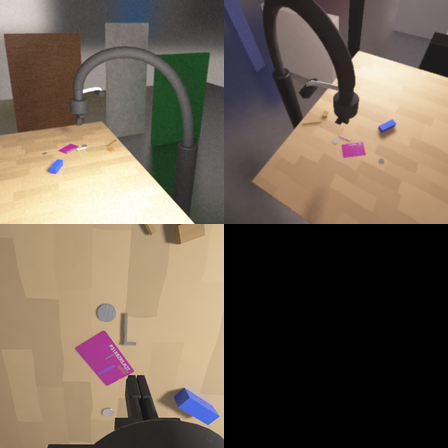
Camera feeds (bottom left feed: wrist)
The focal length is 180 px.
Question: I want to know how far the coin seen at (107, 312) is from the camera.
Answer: Approximately 0.248 meters.

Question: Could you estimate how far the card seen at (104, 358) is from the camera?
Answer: It's about 0.280 meters away.

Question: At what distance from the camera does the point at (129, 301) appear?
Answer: Its depth is about 0.244 meters.

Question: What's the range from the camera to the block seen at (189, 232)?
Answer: The depth is 0.201 meters.

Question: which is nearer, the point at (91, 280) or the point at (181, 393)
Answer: The point at (91, 280) is closer to the camera.

